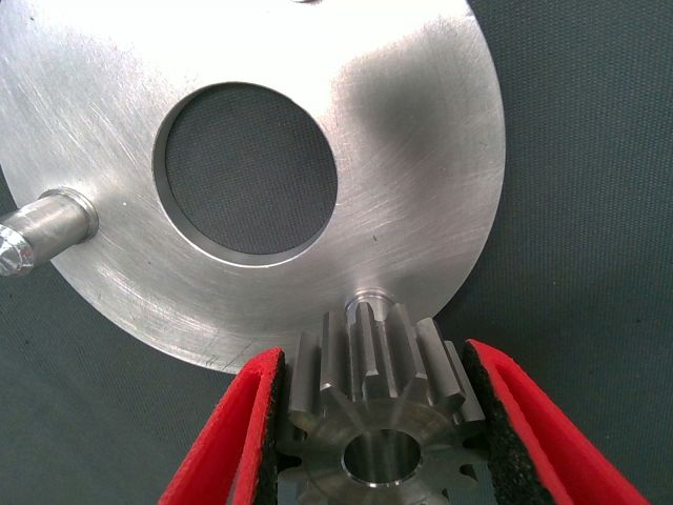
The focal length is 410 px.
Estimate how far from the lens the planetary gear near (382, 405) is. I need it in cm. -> ~7.3 cm
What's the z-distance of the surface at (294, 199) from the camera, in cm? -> ~11.6 cm
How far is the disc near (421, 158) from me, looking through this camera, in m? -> ~0.104 m
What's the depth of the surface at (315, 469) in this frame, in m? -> ~0.080 m
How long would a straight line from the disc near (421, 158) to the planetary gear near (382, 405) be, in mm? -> ~62 mm
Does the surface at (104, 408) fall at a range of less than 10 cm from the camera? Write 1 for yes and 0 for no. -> 0
